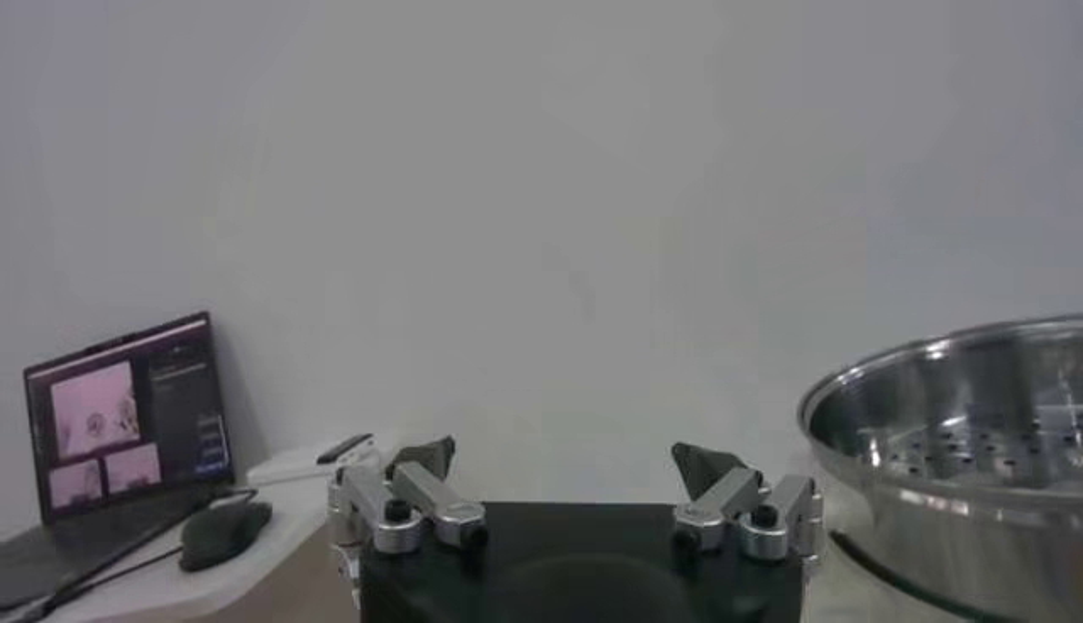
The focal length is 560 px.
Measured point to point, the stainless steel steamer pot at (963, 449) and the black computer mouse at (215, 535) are 63 cm apart.
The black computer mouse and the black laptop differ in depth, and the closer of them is the black computer mouse.
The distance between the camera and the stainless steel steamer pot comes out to 42 cm.
